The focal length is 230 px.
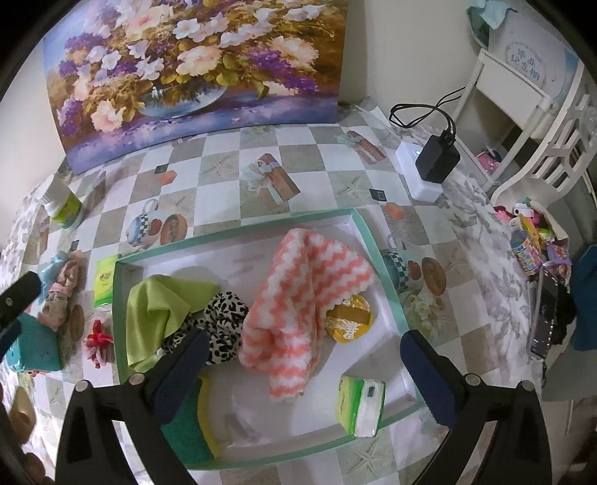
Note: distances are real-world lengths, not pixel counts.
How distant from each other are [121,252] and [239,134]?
0.272 meters

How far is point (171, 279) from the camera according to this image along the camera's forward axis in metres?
0.217

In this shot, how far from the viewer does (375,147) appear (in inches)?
14.57

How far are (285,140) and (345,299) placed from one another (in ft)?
0.902

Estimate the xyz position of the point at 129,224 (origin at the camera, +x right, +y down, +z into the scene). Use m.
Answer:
(-0.245, -0.032, 0.266)

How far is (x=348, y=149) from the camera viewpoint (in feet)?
1.170

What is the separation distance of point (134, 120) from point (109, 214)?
0.612 ft

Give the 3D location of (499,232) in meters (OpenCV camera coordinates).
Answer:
(0.386, -0.031, 0.317)

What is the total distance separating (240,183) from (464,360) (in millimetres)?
382

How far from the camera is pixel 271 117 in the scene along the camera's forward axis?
0.373 metres

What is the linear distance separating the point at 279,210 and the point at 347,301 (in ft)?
0.457

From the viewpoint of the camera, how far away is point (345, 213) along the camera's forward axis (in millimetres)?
264

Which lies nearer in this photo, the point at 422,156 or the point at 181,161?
the point at 422,156

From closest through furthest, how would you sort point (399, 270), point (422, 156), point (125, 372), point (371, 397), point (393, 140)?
point (371, 397) → point (125, 372) → point (399, 270) → point (422, 156) → point (393, 140)

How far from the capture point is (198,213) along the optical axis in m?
0.278

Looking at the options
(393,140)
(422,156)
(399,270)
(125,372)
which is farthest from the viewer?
(393,140)

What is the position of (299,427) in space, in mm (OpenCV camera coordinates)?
(0, 175, 167)

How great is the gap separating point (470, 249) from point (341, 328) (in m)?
0.254

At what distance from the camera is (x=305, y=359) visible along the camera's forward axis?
0.522 ft

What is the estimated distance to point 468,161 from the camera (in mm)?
416

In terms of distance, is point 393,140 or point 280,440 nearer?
point 280,440

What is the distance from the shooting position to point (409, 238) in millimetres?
283
